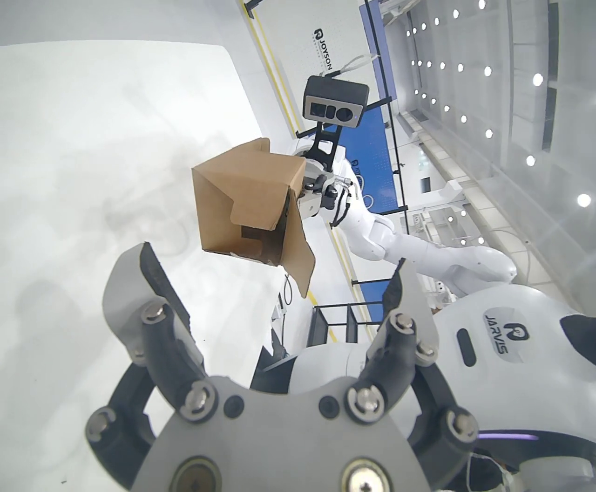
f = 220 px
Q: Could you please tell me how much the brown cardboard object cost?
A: I can't tell its cost from the photo.
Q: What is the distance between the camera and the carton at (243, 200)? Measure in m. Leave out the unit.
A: 0.170
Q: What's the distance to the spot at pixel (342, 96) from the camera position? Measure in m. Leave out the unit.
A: 0.225
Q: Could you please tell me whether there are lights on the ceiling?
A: Yes, there are.
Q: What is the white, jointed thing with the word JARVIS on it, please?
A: A robot.
